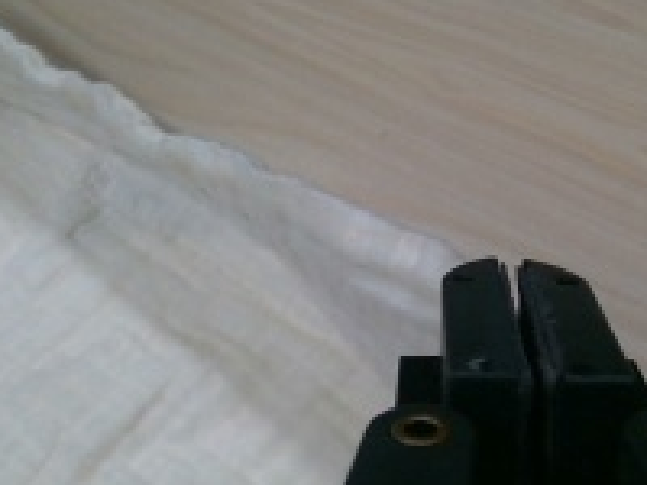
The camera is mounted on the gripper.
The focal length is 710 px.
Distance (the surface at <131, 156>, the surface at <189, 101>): 3.4 cm
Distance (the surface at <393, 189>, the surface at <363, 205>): 1.1 cm
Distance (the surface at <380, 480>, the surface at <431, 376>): 2.5 cm
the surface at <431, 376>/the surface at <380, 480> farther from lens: the surface at <431, 376>
